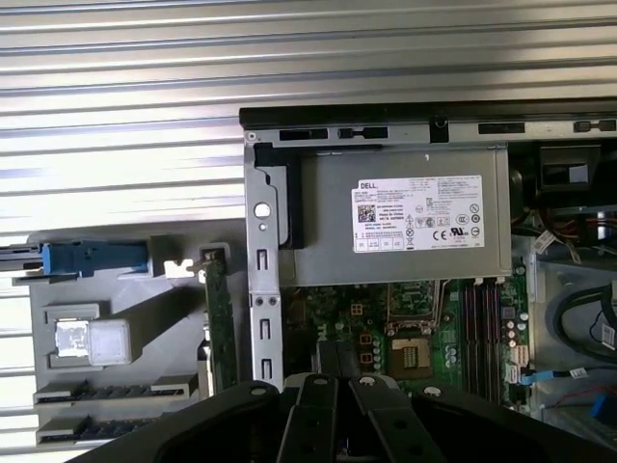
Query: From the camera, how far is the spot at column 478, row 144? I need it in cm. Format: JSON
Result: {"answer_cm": 21.9}
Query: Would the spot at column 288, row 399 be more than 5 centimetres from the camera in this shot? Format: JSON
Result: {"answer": true}
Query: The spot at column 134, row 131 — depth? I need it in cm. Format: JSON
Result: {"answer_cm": 37.8}
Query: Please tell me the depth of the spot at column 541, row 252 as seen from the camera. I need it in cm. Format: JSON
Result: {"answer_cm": 34.9}
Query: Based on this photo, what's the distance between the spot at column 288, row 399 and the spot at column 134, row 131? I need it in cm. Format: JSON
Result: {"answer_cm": 35.1}
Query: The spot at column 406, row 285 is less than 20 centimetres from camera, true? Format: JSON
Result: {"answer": false}
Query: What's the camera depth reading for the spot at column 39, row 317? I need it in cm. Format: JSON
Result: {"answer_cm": 37.0}
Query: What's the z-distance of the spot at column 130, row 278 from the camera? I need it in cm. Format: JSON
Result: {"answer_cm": 33.6}
